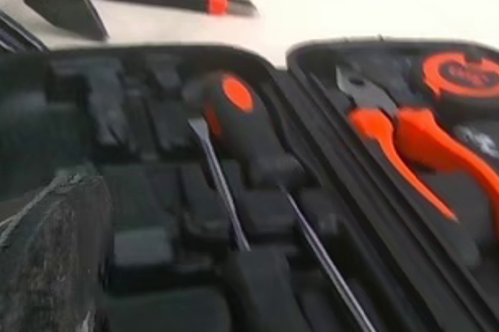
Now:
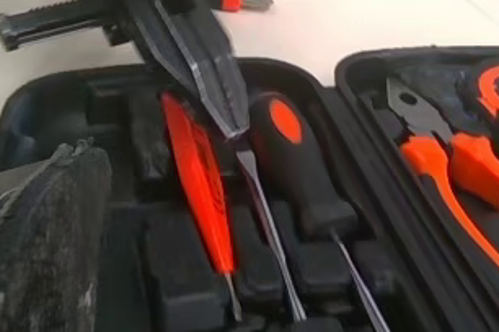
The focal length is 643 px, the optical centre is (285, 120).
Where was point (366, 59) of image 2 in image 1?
[317, 48]
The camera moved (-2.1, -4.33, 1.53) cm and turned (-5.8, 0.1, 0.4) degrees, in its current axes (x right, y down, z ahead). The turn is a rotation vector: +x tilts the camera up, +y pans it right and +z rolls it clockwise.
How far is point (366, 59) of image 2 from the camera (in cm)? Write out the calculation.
In image 1: (317, 48)
Lens distortion: small
Without the rotation = (317, 48) rotated by (5.8, -0.1, -0.4) degrees = (316, -19)
Shift in y = -19 − 59 = -78 px
Pixels from centre = -19 − 120 = -139 px
Depth = (focal length × move down − pixels from centre × move ahead) / shift = (643 × (-4.33) − (-139) × 1.53) / (-78) = (-2784.19 − (-212.67)) / (-78) = -2571.52 / (-78) = 33.0 cm
